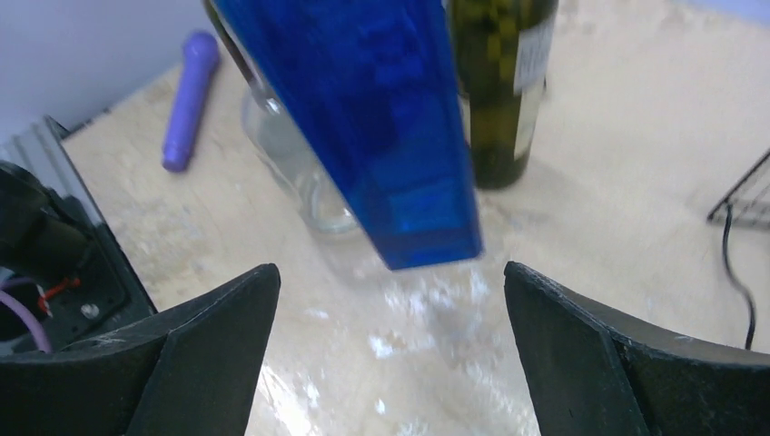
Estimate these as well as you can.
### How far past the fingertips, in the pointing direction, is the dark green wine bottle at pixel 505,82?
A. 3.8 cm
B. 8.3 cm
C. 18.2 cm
C

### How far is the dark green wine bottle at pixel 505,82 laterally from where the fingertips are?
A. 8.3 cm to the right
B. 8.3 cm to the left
A

